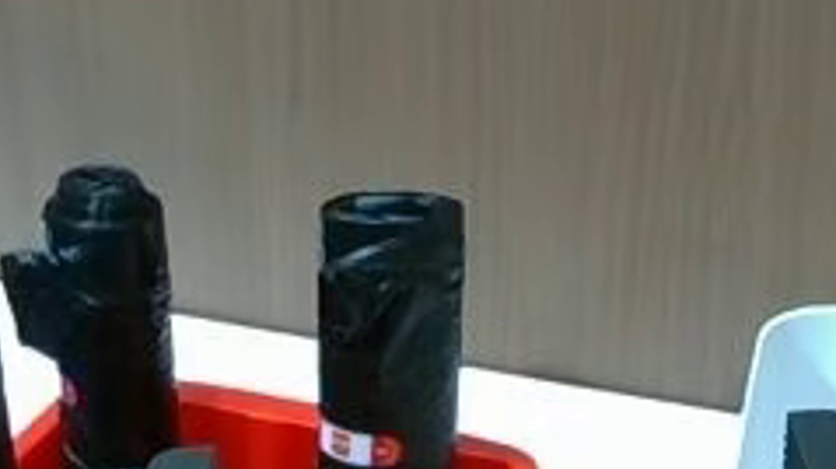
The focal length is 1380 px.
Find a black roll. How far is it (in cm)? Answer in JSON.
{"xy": [390, 285], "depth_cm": 41.5}
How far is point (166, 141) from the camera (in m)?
0.670
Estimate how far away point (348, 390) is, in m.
0.425
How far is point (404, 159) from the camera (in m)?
0.632
